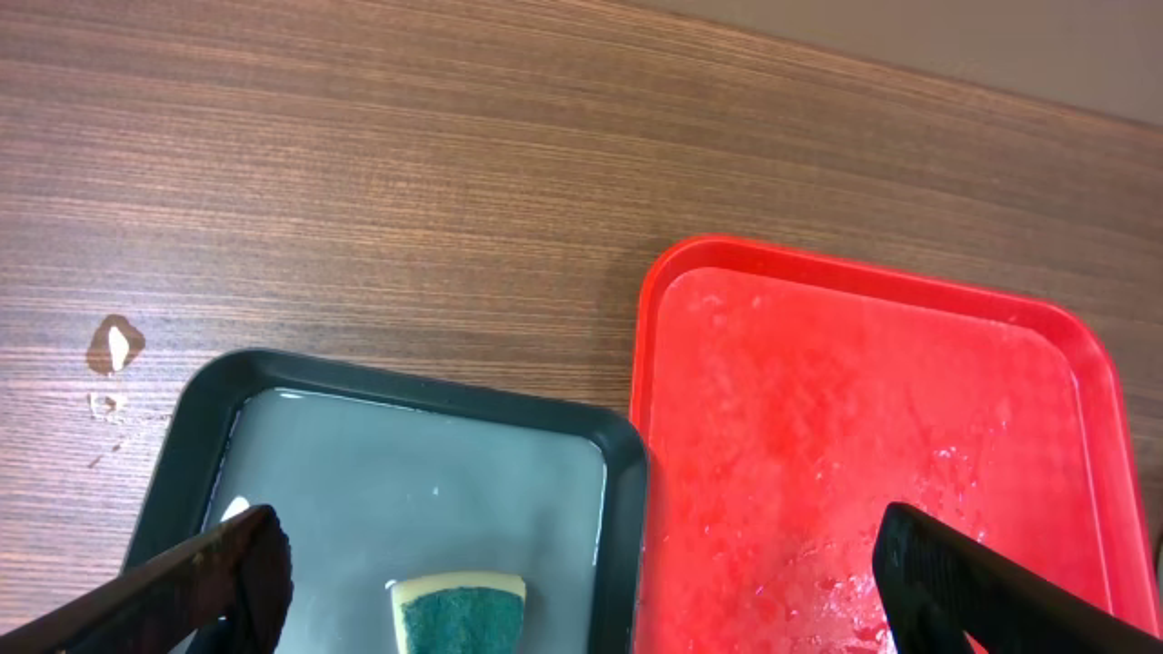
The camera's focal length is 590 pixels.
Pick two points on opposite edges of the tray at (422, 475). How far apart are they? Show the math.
Actual size ≈ 19.0 cm
Edge pixels: (153, 480), (636, 564)
Size in the image = sqrt((636 - 153)^2 + (564 - 480)^2) = 490 px
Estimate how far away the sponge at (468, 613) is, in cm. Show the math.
Actual size ≈ 5.0 cm
Edge pixels: (393, 613), (522, 613)
Size in the image = 522 - 393 = 129 px
Depth = focal length * actual size / size in the image = 590 * 5.0 / 129 = 22.9 cm
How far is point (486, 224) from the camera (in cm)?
31.4
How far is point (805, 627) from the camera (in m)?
0.284
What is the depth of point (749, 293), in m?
0.330
